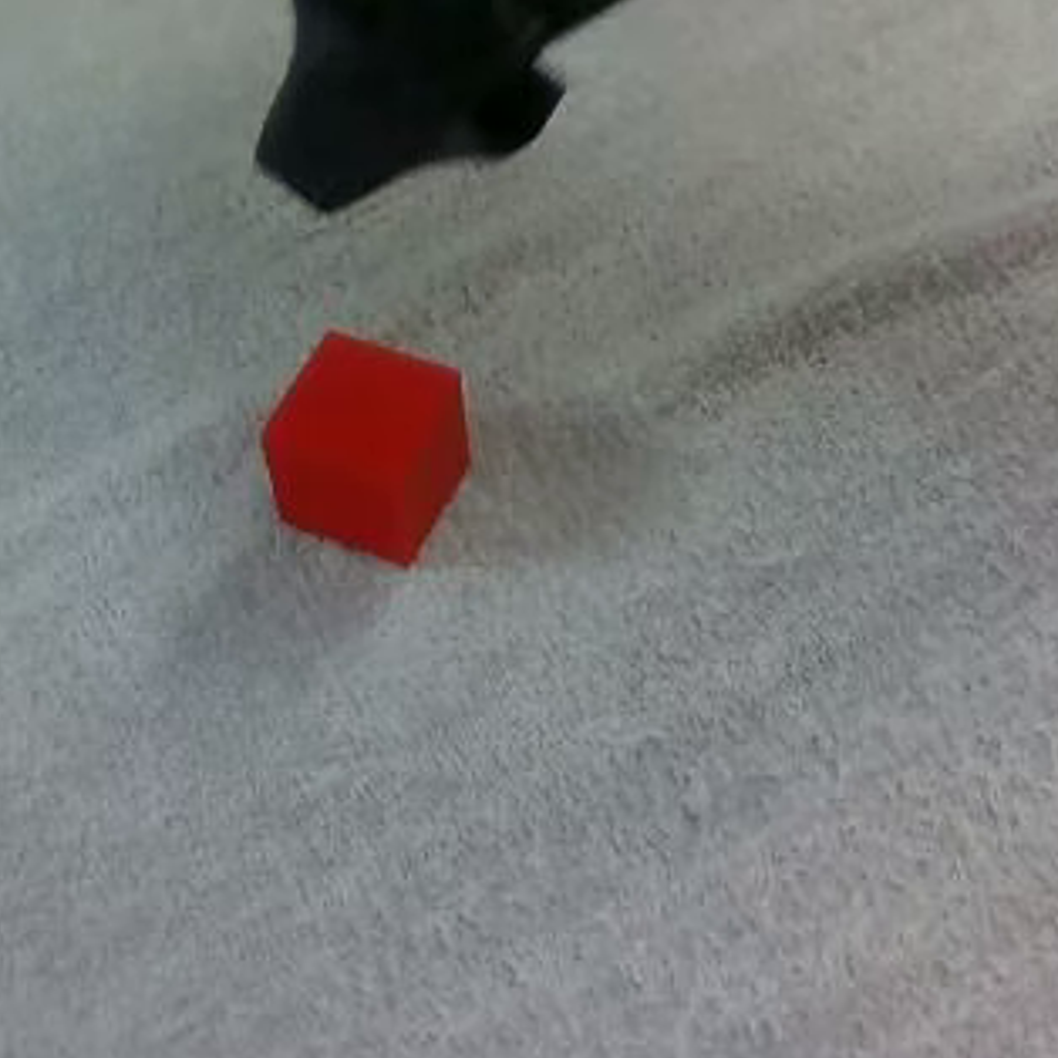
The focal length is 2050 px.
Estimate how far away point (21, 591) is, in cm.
52.4
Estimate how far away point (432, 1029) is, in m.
0.444
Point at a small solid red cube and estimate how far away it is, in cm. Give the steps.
Location: (368, 432)
Edge pixels: (333, 536), (402, 353)
Span in pixels = √((402 − 333)² + (536 − 353)²) = 196 px
True span ≈ 4.9 cm
Distance from the camera = focal length × true span ÷ span in pixels = 2050 × 4.9 ÷ 196 = 51.2 cm
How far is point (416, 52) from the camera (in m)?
0.386
